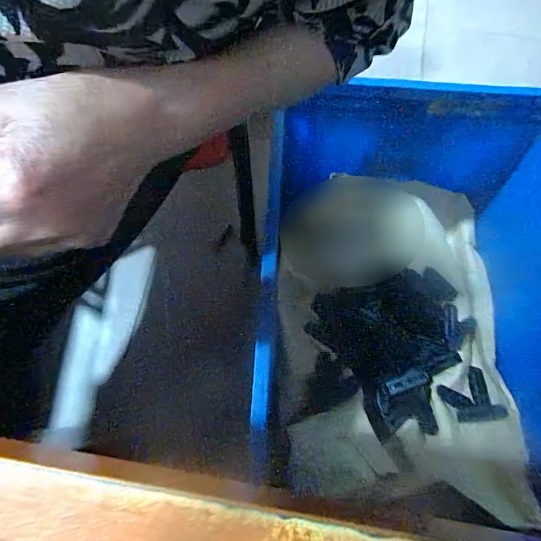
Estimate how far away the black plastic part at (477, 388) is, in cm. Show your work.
Endpoints: (469, 366), (503, 419)
Real span ~ 10.1 cm
Span in pixels = sqrt((503 - 469)**2 + (419 - 366)**2) = 63 px
Focal length ~ 390 px
Depth = focal length * real span / span in pixels = 390 * 10.1 / 63 = 62.5 cm
